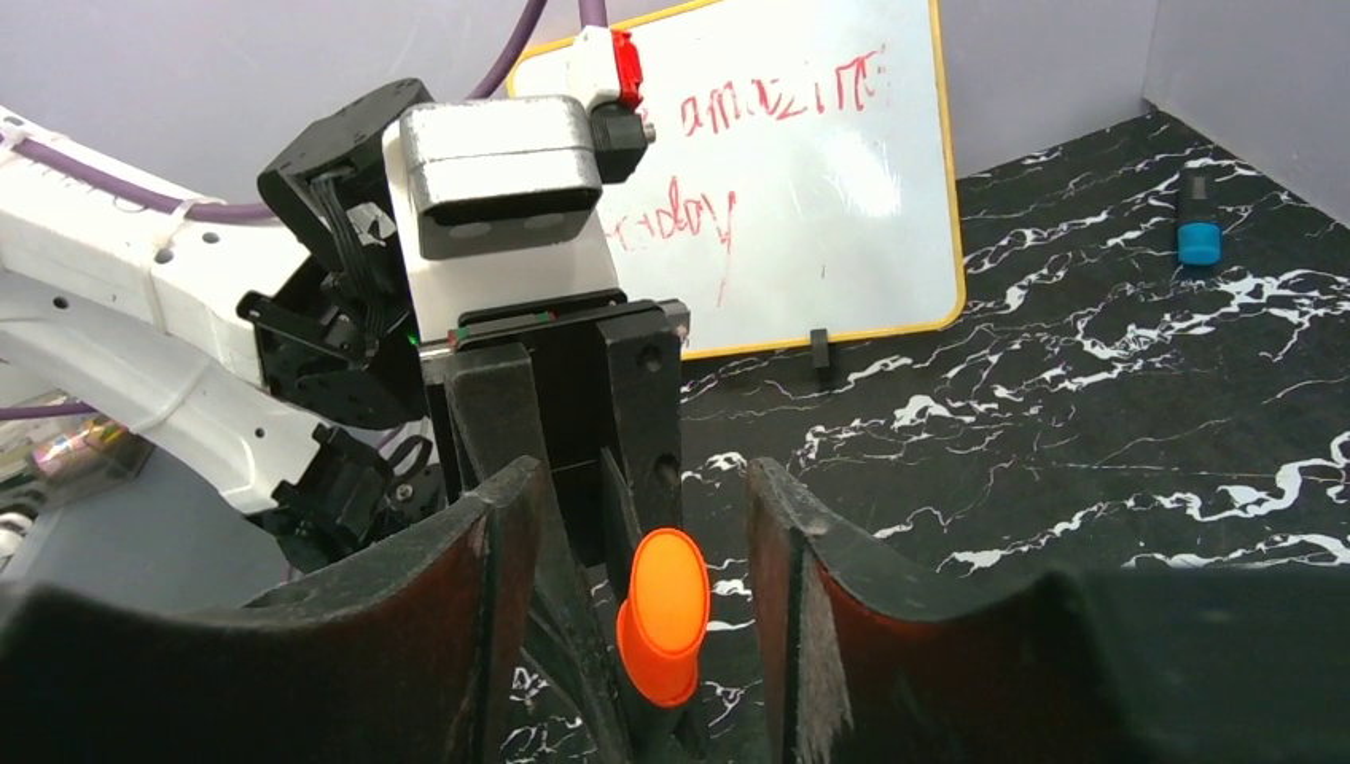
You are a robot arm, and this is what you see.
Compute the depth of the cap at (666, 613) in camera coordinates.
Close to 5.2 in.

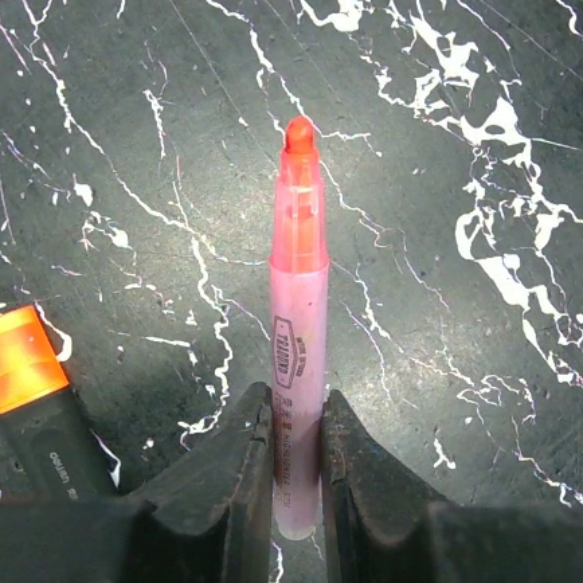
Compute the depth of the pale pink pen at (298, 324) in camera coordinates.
Close to 4.3 in.

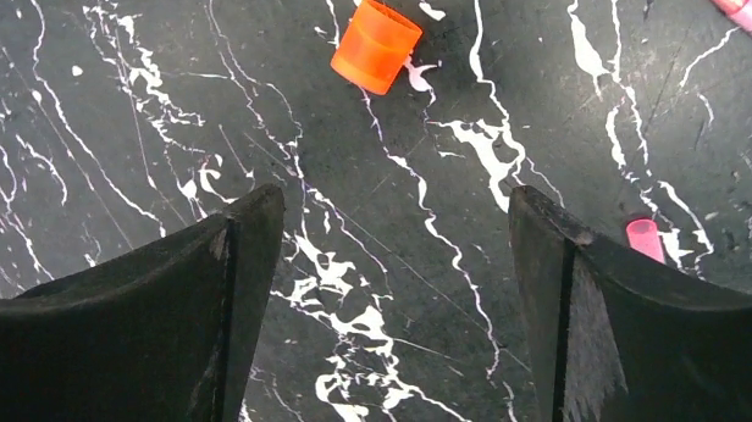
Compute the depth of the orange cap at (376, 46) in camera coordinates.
Close to 8.1 in.

